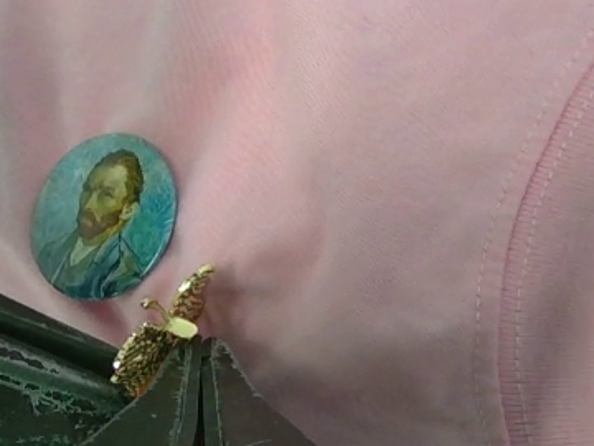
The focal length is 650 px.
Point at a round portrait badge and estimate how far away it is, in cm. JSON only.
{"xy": [104, 212], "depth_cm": 17.1}
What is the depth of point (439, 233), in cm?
13.2
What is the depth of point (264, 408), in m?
0.10
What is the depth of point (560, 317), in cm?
12.0
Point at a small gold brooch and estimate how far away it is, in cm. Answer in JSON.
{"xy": [149, 347], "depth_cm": 13.8}
